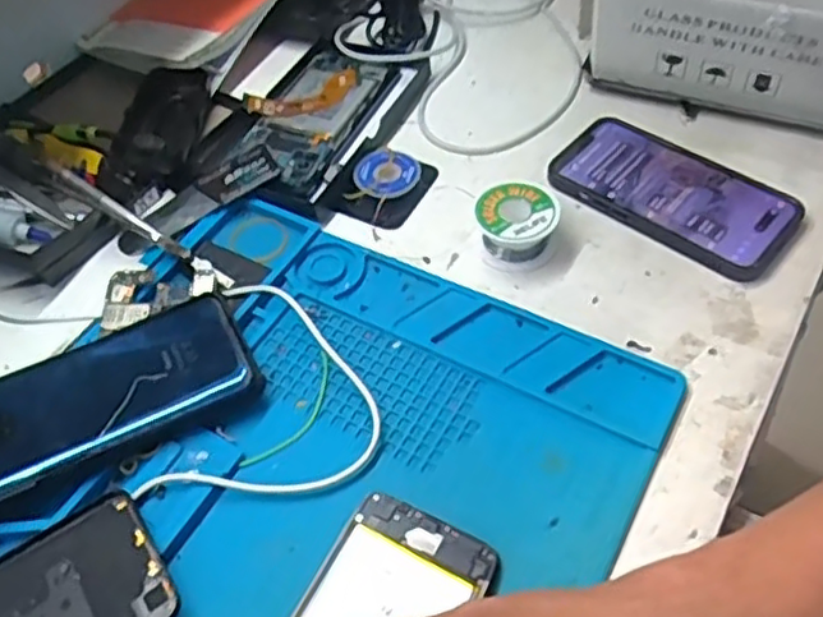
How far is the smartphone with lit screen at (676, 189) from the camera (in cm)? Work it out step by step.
Endpoints: (571, 143), (782, 248)
True size ~ 15.2 cm
Size in the image = sqrt((782 - 571)**2 + (248 - 143)**2) = 236 px
Focal length ~ 790 px
Distance = focal length * true size / size in the image = 790 * 15.2 / 236 = 50.9 cm
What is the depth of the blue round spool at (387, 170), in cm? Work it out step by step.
Endpoints: (352, 173), (421, 173)
True size ~ 4.7 cm
Size in the image = 421 - 352 = 69 px
Distance = focal length * true size / size in the image = 790 * 4.7 / 69 = 53.8 cm
